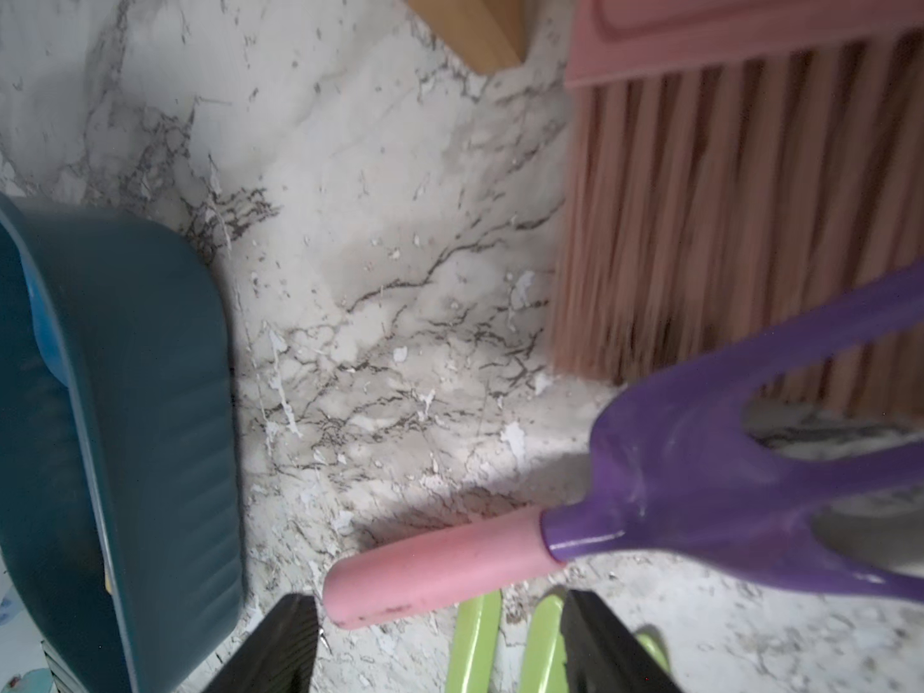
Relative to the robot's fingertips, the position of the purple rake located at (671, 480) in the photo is higher.
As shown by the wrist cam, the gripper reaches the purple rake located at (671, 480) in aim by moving up.
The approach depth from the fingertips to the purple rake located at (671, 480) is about 0.008 m.
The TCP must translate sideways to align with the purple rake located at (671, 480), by 0.050 m to the right.
